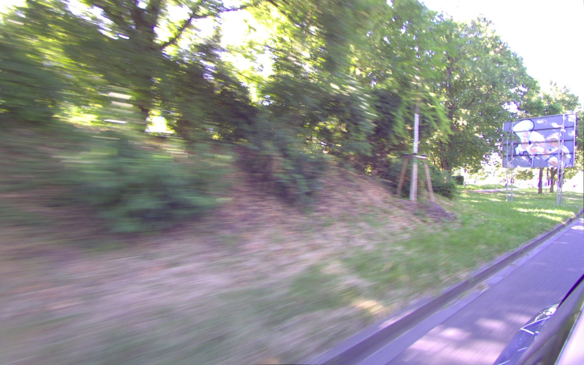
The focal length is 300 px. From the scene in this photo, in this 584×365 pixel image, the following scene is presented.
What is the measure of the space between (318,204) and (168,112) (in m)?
3.41

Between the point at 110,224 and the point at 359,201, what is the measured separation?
4884mm

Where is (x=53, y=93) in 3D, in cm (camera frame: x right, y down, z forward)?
(-350, -122, 450)

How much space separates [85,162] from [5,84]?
111 inches

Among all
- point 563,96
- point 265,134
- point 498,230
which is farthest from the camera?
point 563,96

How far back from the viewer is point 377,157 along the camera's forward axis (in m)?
11.8

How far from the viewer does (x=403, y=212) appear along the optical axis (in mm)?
6954

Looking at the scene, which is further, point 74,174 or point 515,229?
point 515,229

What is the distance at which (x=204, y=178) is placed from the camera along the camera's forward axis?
422 centimetres

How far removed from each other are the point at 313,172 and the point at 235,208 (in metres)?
1.70

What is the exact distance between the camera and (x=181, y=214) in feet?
12.2

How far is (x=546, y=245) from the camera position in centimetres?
715

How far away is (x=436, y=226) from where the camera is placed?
6.58 meters

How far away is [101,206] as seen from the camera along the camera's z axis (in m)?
3.36

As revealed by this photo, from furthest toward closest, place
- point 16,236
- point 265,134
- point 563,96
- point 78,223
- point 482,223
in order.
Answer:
1. point 563,96
2. point 482,223
3. point 265,134
4. point 78,223
5. point 16,236

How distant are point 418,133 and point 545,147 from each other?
1396 cm

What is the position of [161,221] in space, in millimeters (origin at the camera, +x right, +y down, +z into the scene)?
(-1568, 500, 3722)

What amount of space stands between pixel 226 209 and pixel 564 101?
3789 centimetres

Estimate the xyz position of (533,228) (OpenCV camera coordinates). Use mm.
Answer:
(6308, 1232, 7753)

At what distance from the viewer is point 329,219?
5.37 meters

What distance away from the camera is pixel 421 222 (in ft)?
21.6

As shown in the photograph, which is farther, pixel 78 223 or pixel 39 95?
pixel 39 95
